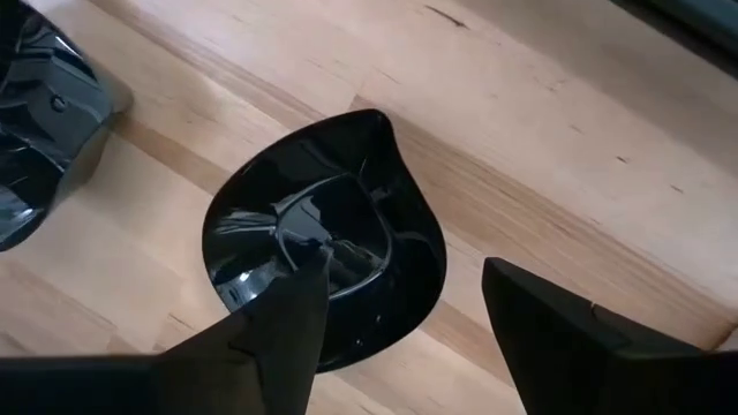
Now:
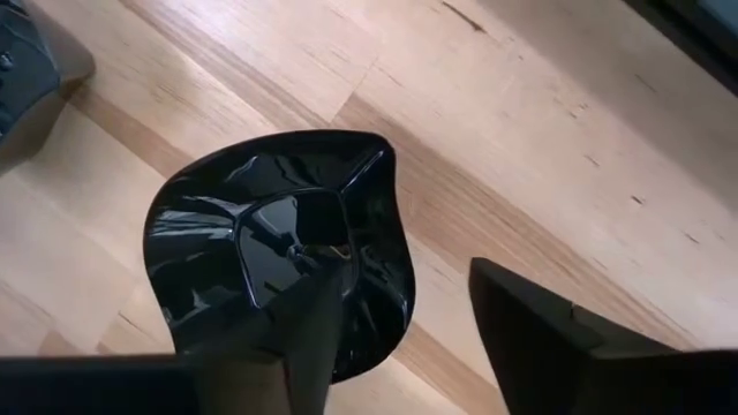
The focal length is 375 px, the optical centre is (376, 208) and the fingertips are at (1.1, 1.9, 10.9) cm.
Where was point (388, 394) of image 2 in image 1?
[416, 362]
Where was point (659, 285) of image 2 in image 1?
[653, 235]
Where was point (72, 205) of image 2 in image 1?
[124, 223]
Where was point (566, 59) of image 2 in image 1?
[541, 41]
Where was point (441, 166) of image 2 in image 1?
[439, 148]
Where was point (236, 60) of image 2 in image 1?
[253, 78]
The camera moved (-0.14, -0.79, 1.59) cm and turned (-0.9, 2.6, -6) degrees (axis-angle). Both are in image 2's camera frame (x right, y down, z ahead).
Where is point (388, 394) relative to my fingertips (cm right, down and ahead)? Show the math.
Match in image 1: (416, 362)
Lens distortion: small
Corrected for the turn = (416, 362) rotated by (0.9, -2.6, 6) degrees = (383, 357)
Disparity in y = 357 − 394 = -37 px
Pixels from centre = 357 − 208 = 149 px
Depth = (focal length × move down − pixels from centre × move ahead) / disparity = (375 × (-0.79) − 149 × 1.59) / (-37) = (-296.25 − 236.91) / (-37) = -533.16 / (-37) = 14.4 cm
Right of the camera = (x − centre x) × depth / focal length = (388 − 376) × 14.4 / 375 = 0.5 cm
Down from the camera = (y − centre y) × depth / focal length = (394 − 208) × 14.4 / 375 = 7.1 cm
Offset = (right, down, depth) − fingertips = (0.5, 7.1, 14.4) − (1.1, 1.9, 10.9) = (-0.6, 5.2, 3.5) cm
Between the fingers? no
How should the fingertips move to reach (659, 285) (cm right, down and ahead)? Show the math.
Match in image 1: (653, 235)
Lens distortion: small
Corrected for the turn = (653, 235) rotated by (0.9, -2.6, 6) degrees = (623, 255)
Disparity in x = 623 − 659 = -36 px
Pixels from centre = 623 − 376 = 247 px
Depth = (focal length × move right − pixels from centre × move ahead) / disparity = (375 × (-0.14) − 247 × 1.59) / (-36) = (-52.5 − 392.73) / (-36) = -445.23 / (-36) = 12.4 cm
Right of the camera ≈ 9.5 cm
Down from the camera ≈ 2.6 cm
Offset = (right, down, depth) − fingertips = (9.5, 2.6, 12.4) − (1.1, 1.9, 10.9) = (8.4, 0.7, 1.5) cm
Between the fingers? no
